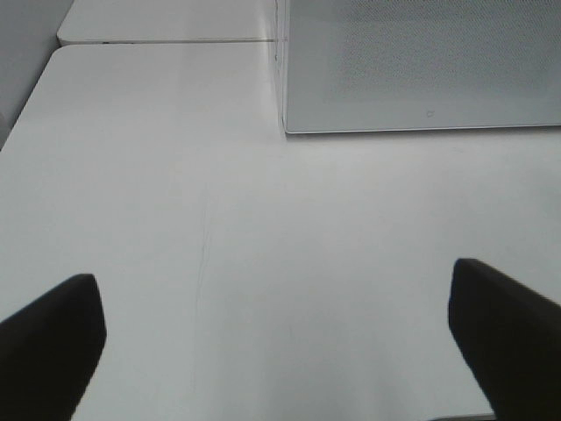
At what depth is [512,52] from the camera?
0.468 meters

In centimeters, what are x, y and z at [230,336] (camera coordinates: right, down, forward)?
(-4.3, 12.7, 37.9)

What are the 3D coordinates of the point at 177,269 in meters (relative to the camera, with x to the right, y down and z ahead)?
(-0.099, 0.076, 0.423)

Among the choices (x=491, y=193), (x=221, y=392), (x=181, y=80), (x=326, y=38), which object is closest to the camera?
(x=221, y=392)

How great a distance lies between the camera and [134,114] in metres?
0.580

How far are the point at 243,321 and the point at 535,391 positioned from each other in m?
0.321

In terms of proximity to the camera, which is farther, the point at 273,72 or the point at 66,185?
the point at 273,72

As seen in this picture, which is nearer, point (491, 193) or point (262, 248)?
point (262, 248)

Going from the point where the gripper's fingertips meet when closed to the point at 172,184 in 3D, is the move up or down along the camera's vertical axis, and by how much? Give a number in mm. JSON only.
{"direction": "up", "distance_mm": 40}

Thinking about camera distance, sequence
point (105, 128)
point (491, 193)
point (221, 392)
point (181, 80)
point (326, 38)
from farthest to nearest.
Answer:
point (181, 80), point (105, 128), point (491, 193), point (326, 38), point (221, 392)

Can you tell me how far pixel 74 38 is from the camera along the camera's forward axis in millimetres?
705

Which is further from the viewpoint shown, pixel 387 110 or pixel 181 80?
pixel 181 80

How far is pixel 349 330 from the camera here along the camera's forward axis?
0.384 m

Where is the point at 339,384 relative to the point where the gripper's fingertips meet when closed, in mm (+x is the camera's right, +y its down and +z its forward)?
(49, 125, 232)

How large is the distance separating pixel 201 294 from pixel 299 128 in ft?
0.759

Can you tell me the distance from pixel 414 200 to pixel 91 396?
363 millimetres

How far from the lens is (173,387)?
0.351 m

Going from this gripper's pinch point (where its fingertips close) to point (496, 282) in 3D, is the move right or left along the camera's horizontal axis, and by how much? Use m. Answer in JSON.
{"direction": "right", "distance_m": 0.051}

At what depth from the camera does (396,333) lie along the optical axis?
1.254ft

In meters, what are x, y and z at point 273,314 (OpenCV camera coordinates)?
(-0.005, 0.111, 0.393)

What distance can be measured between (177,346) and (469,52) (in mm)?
413

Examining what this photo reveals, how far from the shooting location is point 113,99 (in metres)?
0.601

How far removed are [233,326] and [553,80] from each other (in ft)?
1.467

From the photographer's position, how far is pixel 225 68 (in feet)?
2.146

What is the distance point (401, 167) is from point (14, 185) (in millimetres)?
447

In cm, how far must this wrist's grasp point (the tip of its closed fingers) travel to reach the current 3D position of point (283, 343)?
27.3

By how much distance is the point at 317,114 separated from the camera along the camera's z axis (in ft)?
1.676
